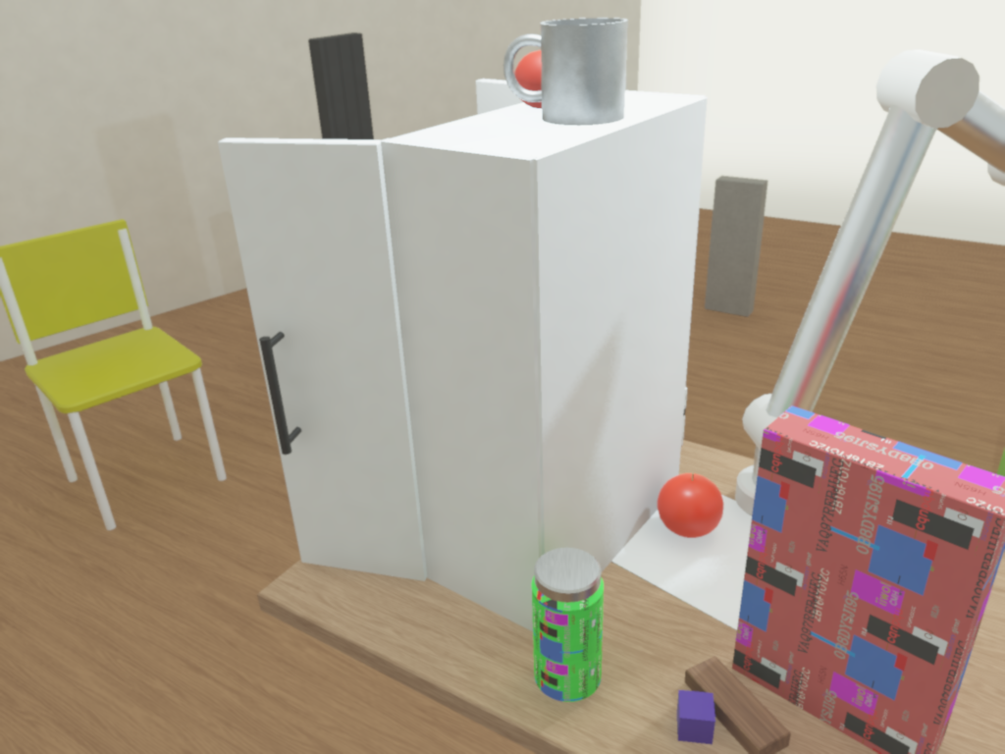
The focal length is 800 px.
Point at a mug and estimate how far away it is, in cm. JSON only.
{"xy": [576, 71], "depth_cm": 72.2}
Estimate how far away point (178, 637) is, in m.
2.146
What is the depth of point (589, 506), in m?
0.873
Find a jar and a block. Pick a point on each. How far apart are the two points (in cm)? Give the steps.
Jar: pixel (567, 623), depth ≈ 73.3 cm
Block: pixel (738, 708), depth ≈ 75.0 cm
Offset in the image plane ≈ 18.2 cm
Depth offset = 75.0 - 73.3 = 1.7 cm
Straight-line distance = √(offset in the image plane² + depth offset²) = √(18.2² + 1.7²) = 18.3 cm
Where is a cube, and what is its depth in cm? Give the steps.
Location: (695, 717)
Edges: (693, 741), (698, 692)
Size in pixels = √((698 - 693)² + (741 - 692)²) = 49 px
True size ≈ 4.3 cm
Distance = focal length · true size / size in pixels = 800 · 4.3 / 49 = 70.2 cm
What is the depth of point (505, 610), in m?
0.883
